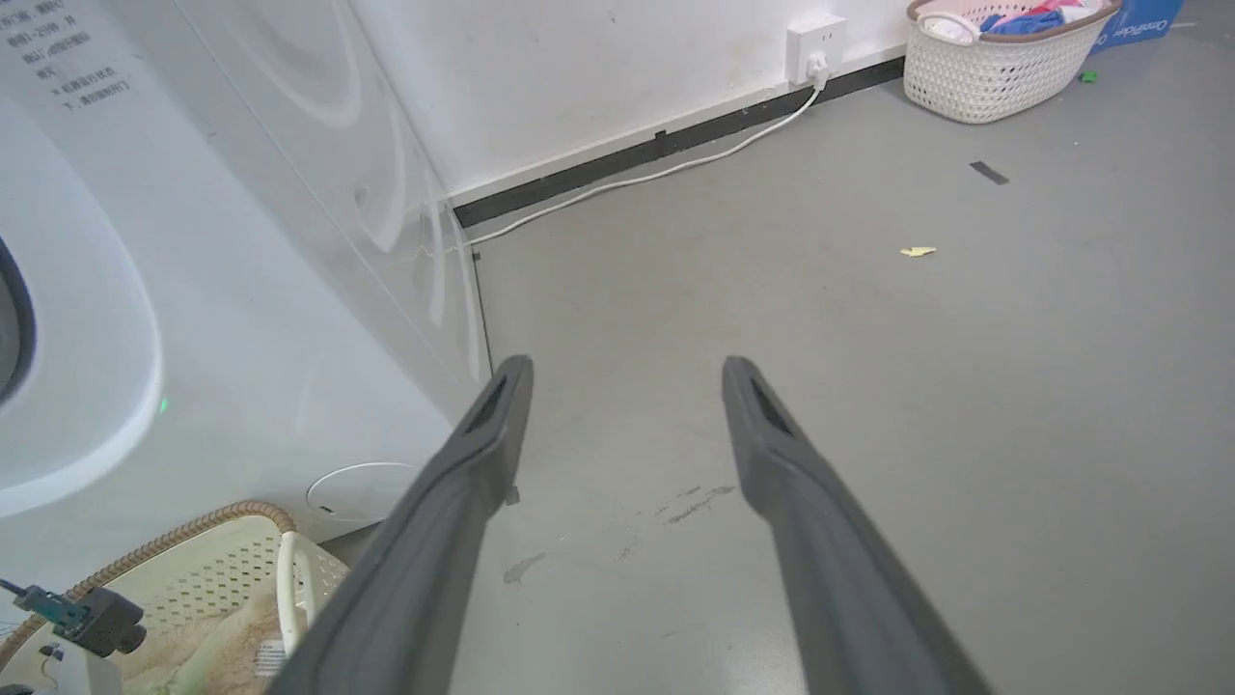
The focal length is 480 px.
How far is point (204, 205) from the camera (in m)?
0.253
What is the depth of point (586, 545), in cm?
52.0
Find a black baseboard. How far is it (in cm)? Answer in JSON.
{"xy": [675, 142], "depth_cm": 91.0}
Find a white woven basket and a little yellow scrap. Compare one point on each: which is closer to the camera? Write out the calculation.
White woven basket: pixel (994, 81), depth ≈ 75.0 cm
Little yellow scrap: pixel (918, 252), depth ≈ 68.0 cm
Comparison: 68.0 < 75.0
Closer: little yellow scrap
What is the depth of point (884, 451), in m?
0.522
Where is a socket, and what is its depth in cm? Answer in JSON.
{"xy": [814, 43], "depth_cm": 84.0}
